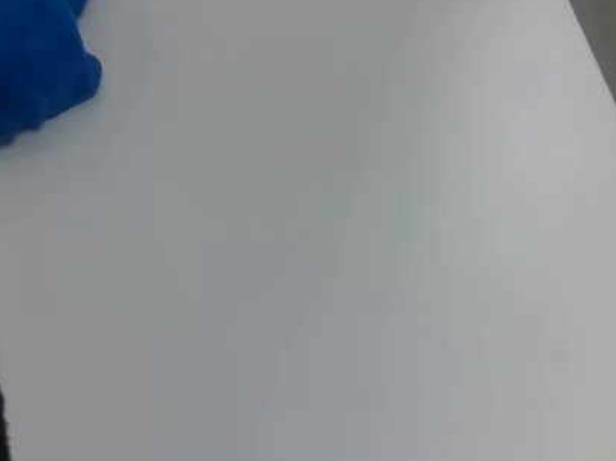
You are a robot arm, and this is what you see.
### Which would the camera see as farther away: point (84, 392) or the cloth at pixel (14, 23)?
I'd go with the cloth at pixel (14, 23).

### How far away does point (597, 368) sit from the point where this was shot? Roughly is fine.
It's roughly 40 centimetres from the lens.

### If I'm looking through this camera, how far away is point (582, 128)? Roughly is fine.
Roughly 48 centimetres.

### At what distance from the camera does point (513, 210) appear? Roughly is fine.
45 centimetres or so.

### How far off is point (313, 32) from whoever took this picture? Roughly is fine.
53 centimetres, roughly.

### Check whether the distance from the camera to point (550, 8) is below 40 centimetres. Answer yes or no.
No

